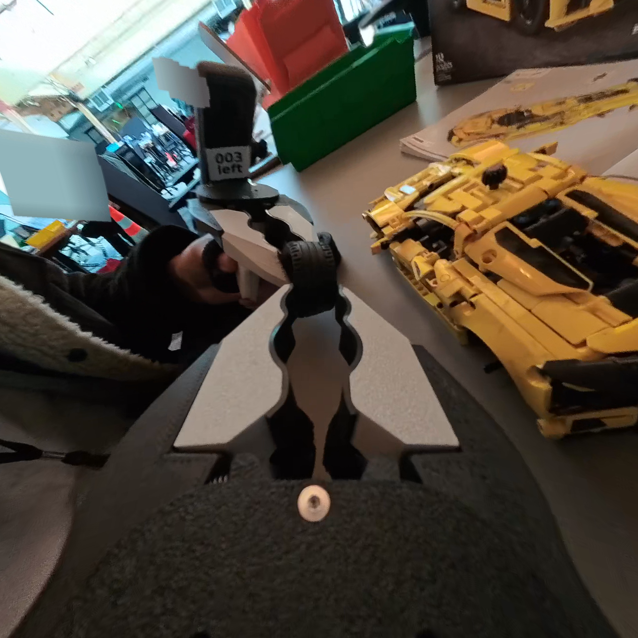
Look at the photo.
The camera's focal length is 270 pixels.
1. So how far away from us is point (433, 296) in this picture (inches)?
8.1 in
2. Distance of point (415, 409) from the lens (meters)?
0.072 m
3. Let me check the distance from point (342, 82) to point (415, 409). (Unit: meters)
0.586 m
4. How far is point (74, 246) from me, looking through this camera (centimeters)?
348.3 cm
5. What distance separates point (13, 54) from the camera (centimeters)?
389.4 cm
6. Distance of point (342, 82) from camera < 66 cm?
Yes
